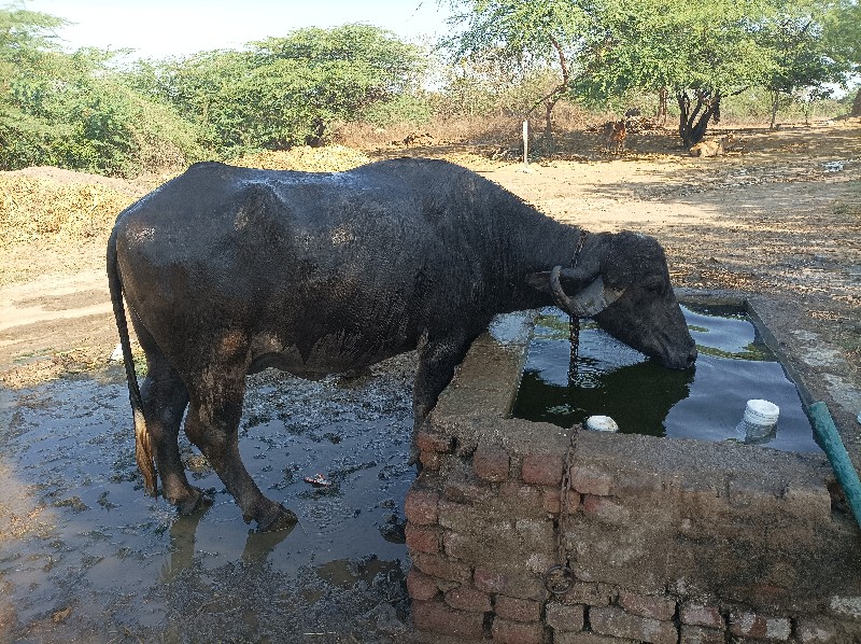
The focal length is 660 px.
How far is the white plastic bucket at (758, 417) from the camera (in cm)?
327.0
